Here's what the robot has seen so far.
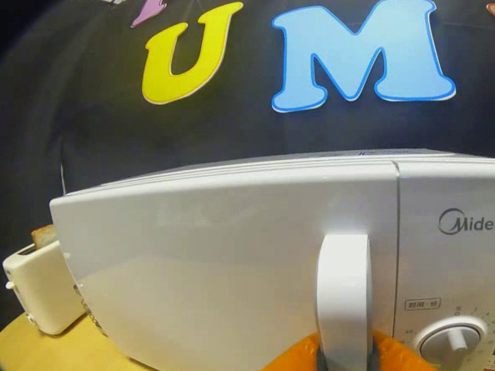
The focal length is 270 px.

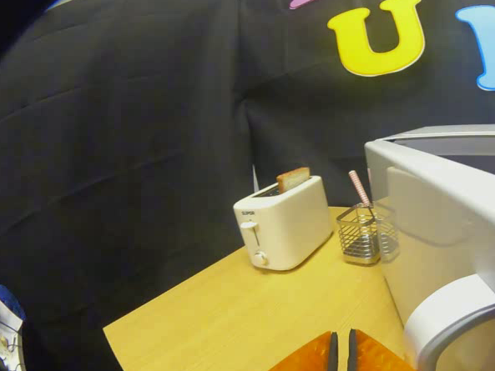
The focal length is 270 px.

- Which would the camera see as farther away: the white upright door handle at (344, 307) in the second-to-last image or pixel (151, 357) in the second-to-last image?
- pixel (151, 357) in the second-to-last image
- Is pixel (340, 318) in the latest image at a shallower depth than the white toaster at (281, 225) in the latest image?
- yep
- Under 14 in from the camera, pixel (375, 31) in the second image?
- nope
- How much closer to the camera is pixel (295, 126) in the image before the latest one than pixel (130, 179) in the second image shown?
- 12 in
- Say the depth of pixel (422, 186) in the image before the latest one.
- 3 in
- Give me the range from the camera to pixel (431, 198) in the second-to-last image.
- 3 in
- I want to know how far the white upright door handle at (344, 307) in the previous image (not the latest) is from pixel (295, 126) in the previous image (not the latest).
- 18 in
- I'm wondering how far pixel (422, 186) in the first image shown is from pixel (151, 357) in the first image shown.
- 11 in
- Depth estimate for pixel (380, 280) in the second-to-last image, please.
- 4 in
